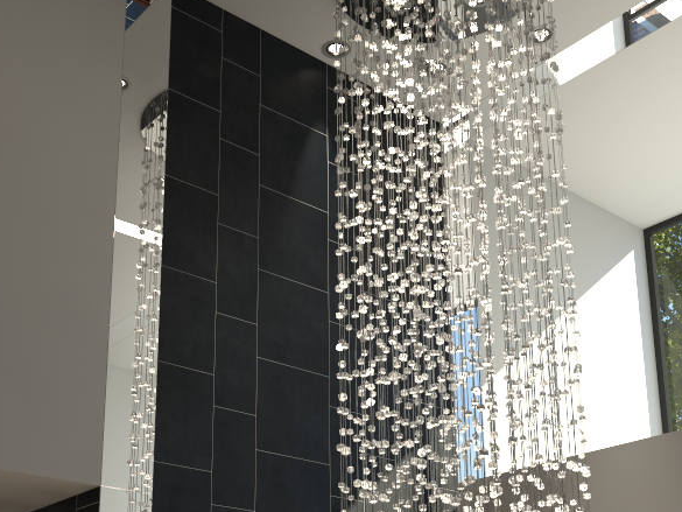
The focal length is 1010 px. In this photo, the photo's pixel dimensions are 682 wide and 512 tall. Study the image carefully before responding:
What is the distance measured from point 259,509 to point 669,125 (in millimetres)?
4433

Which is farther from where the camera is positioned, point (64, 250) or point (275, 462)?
point (275, 462)

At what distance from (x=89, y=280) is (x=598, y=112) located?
4.17m

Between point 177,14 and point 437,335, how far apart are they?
2457 mm

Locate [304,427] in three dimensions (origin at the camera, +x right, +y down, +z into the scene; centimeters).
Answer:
(-21, 101, 588)

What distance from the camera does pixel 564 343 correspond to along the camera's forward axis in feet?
26.1

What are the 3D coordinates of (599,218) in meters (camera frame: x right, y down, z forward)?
(2.20, -0.29, 8.91)

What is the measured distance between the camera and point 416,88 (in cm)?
601

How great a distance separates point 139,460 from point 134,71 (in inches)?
88.7

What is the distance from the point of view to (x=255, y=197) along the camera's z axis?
627 cm

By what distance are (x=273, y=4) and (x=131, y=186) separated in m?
1.66

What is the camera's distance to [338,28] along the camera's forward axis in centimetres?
635

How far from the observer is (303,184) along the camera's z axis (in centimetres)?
659

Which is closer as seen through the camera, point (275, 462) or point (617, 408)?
point (275, 462)

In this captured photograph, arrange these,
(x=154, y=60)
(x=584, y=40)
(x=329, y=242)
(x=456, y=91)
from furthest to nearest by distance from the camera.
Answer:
(x=456, y=91) → (x=584, y=40) → (x=329, y=242) → (x=154, y=60)

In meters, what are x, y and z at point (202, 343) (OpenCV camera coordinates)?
(-0.77, 0.49, 5.60)

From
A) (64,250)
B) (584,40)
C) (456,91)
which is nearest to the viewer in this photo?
(64,250)

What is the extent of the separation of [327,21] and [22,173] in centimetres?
240

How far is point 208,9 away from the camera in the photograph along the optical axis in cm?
655

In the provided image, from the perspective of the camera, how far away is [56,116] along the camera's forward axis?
5.50 metres

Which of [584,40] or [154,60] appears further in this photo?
[584,40]

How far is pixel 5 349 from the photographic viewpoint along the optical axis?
4.79m

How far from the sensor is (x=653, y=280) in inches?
358
